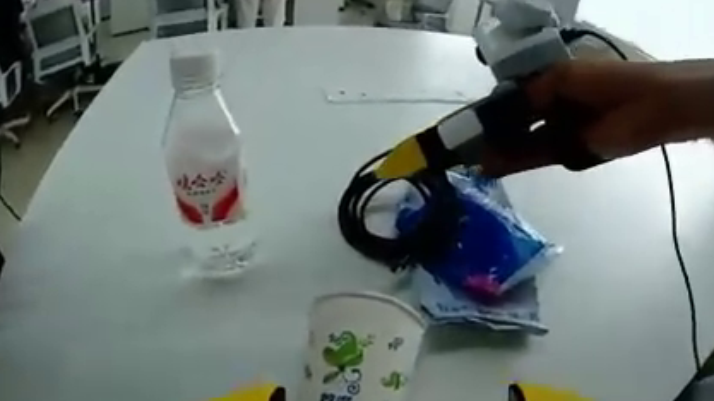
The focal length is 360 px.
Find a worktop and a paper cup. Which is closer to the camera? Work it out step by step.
Worktop: pixel (96, 319), depth ≈ 20.8 cm
Paper cup: pixel (362, 364), depth ≈ 17.8 cm
Compare the depths: 17.8 < 20.8
Answer: paper cup
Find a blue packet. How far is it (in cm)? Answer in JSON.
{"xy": [476, 239], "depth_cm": 30.9}
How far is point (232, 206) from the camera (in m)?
0.225
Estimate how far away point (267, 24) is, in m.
2.355
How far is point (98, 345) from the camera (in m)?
0.194
